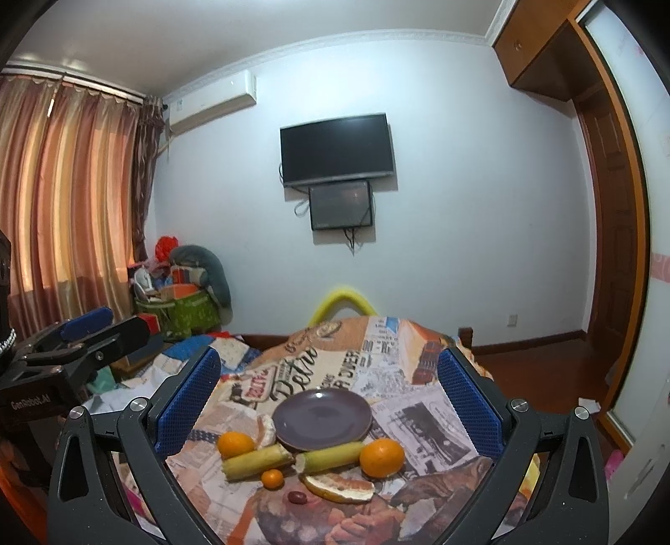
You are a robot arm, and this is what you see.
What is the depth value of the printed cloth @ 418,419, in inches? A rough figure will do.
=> about 17 in
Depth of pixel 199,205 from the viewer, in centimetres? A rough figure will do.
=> about 188 cm
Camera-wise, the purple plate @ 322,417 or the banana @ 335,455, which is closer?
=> the banana
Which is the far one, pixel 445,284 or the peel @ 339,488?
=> pixel 445,284
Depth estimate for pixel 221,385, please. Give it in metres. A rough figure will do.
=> about 0.59 m
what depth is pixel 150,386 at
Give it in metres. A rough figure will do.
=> about 0.76 m
